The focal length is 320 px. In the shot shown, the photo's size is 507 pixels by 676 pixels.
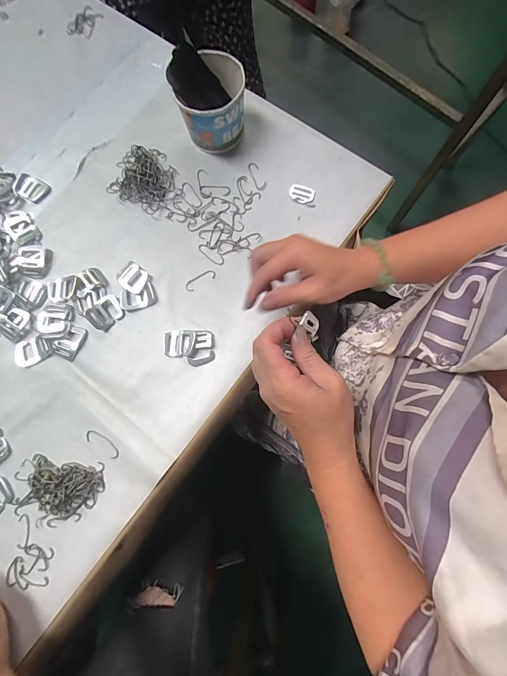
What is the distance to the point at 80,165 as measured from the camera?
1.500 ft

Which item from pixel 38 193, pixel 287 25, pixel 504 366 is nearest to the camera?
pixel 504 366

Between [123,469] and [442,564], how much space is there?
1.105ft

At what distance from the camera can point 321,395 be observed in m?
0.24

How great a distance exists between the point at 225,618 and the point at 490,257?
109.8 centimetres

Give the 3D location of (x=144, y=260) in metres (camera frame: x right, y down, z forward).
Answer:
(-0.148, -0.105, 0.430)

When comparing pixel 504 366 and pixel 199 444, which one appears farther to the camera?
pixel 199 444

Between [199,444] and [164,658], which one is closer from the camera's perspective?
[199,444]

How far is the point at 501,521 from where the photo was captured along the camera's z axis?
0.15m

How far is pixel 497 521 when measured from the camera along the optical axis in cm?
15.1

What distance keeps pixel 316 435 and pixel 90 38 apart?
67.1cm

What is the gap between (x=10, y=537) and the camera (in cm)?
37.3

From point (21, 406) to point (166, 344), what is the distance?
0.20 metres

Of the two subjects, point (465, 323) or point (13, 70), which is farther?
point (13, 70)

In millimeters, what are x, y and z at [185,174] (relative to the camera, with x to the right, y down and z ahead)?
(-96, -231, 450)

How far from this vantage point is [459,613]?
14.8 centimetres

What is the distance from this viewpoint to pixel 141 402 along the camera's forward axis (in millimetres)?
397

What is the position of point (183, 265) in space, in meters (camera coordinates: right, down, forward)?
(-0.094, -0.098, 0.429)

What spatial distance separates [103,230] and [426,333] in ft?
1.39

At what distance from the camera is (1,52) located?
0.49 meters

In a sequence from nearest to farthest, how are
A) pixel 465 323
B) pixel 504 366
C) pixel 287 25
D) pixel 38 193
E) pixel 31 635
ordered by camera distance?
pixel 504 366 < pixel 465 323 < pixel 31 635 < pixel 38 193 < pixel 287 25

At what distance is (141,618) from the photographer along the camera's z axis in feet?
1.59

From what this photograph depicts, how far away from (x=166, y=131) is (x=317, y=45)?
1094 millimetres
